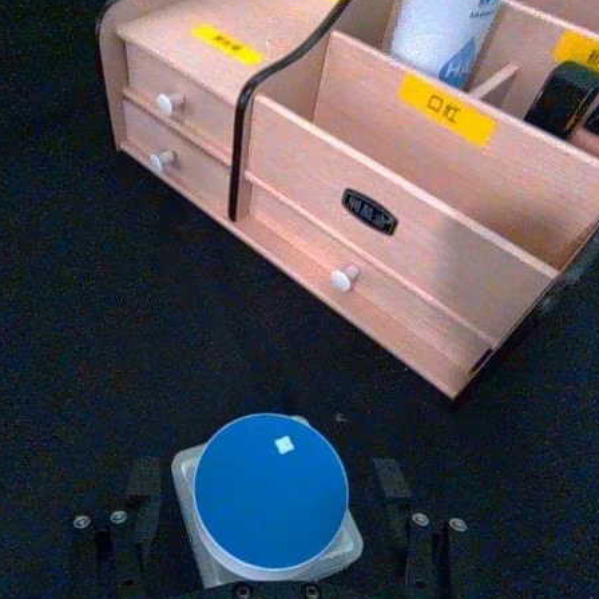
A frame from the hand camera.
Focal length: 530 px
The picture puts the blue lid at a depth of 181 millimeters.
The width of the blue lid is 52 millimeters.
